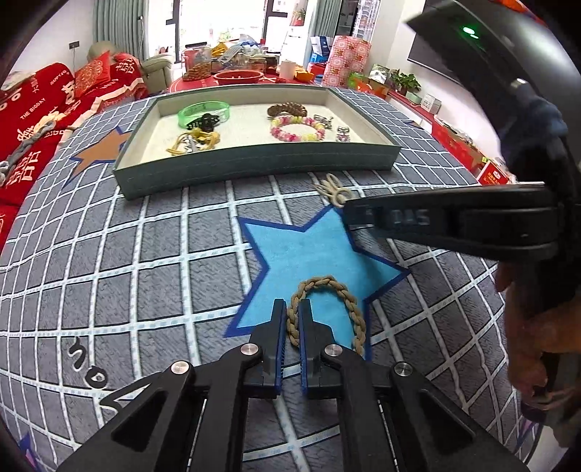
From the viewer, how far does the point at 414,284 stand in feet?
0.50

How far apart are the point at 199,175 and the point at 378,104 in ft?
1.53

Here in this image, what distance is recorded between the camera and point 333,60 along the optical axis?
1805 millimetres

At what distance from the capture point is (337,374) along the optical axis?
0.07m

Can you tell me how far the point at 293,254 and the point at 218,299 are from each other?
60 millimetres

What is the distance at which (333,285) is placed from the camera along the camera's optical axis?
0.461 feet

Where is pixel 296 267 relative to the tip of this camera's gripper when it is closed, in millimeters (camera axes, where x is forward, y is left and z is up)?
(19, -2, 22)

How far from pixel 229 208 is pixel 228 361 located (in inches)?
5.09

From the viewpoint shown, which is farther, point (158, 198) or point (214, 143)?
point (214, 143)

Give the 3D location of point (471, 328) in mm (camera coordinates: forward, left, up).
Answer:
(135, -149, -67)

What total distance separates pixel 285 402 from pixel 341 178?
0.20 metres

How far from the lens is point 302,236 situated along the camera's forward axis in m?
0.17

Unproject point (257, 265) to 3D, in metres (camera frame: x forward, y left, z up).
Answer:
(0.147, 0.024, -0.011)

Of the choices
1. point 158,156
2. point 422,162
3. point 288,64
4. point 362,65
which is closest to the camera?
point 158,156

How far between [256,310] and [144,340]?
0.244 ft

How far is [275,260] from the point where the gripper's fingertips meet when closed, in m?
0.04

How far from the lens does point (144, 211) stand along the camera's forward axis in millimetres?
159

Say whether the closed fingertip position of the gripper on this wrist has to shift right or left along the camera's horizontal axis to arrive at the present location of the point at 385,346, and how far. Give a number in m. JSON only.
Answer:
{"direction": "right", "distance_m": 0.059}

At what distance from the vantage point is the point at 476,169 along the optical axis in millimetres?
1082

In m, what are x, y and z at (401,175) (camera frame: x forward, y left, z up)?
(0.237, -0.131, 0.088)

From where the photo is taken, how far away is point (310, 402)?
101 millimetres

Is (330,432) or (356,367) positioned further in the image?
(330,432)

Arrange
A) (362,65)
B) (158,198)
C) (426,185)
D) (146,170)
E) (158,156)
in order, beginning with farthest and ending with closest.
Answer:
(362,65) → (426,185) → (158,156) → (158,198) → (146,170)

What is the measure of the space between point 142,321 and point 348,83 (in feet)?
9.25

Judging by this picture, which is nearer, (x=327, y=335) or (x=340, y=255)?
(x=327, y=335)

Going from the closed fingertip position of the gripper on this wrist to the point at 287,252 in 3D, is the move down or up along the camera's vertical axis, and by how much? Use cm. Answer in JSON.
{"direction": "up", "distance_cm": 3.2}

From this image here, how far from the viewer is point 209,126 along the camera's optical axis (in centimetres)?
22.5
